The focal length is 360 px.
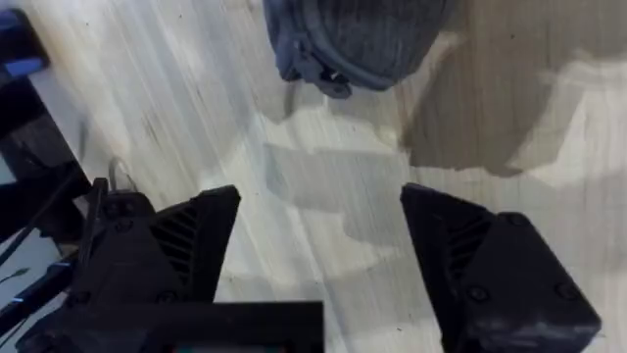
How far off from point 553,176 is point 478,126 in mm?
49

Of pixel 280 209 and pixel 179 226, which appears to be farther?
pixel 280 209

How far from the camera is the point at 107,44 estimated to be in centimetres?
26.6

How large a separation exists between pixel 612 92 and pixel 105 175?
38.7 cm

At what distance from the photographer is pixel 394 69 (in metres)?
0.15

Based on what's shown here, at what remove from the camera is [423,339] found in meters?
0.29

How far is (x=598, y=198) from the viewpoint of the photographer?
19.3cm

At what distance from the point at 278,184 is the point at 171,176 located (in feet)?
0.34

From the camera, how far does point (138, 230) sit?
0.492ft

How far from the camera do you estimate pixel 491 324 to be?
0.11 metres

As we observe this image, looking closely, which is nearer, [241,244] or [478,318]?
[478,318]

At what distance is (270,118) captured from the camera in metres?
0.24

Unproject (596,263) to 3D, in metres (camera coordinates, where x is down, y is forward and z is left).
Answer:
(0.054, 0.210, -0.163)

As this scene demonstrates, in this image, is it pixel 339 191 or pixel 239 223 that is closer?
pixel 339 191

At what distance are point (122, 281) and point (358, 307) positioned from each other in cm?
21.9

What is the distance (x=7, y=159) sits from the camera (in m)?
1.97

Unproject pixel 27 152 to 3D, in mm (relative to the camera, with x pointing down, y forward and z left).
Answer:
(-107, 2035, 1648)

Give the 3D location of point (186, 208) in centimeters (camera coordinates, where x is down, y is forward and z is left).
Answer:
(1.8, 17.3, 6.3)

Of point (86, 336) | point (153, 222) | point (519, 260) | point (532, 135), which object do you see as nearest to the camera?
point (86, 336)

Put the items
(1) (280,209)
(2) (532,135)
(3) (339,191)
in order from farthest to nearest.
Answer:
(1) (280,209)
(3) (339,191)
(2) (532,135)

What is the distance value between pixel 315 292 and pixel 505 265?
20.8 centimetres

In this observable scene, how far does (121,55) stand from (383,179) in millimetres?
212

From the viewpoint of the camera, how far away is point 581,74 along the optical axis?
0.557 feet
